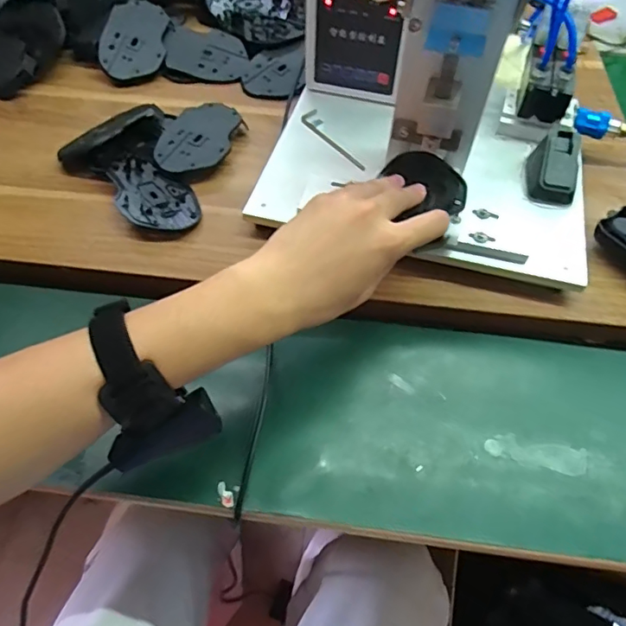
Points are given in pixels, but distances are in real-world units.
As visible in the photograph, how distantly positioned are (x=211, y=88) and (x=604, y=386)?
0.539 metres

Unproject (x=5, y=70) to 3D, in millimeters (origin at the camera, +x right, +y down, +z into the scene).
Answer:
(-351, -277, 590)

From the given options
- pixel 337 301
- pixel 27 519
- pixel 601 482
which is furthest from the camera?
pixel 27 519

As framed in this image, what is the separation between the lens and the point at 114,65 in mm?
613

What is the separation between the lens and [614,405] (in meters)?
0.418

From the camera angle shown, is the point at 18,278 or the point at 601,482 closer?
the point at 601,482

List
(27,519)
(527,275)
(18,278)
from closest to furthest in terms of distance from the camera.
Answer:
(527,275) < (18,278) < (27,519)

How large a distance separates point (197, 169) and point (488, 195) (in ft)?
0.938

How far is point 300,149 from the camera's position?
0.522 m

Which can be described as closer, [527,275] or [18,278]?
[527,275]

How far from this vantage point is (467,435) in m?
0.402

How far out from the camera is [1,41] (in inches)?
23.73

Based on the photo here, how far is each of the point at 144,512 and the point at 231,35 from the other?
565mm

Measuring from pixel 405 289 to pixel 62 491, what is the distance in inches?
12.29

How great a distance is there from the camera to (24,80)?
60.2cm

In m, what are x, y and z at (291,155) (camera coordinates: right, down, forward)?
(-0.021, -0.158, 0.517)

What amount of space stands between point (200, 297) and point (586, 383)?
32.0 cm

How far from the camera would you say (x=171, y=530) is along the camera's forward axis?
528 mm

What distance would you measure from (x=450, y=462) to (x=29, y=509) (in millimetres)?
921

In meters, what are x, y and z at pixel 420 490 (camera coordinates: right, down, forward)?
(0.080, 0.131, 0.381)

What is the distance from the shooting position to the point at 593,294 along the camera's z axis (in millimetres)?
450

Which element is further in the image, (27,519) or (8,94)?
(27,519)

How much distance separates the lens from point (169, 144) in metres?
0.531
